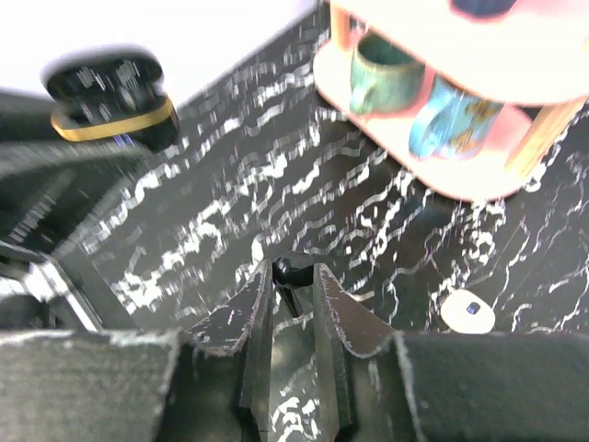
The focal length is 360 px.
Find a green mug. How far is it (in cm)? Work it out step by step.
Pixel: (387, 75)
Edge pixels: (350, 72), (423, 74)
Size in pixels = √((423 − 350)² + (74 − 72)²) = 73 px
Actual size ≈ 9.7 cm
Depth = focal length × actual size / size in pixels = 360 × 9.7 / 73 = 47.8 cm
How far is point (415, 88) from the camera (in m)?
0.492
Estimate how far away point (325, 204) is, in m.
0.510
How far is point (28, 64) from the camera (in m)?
0.487
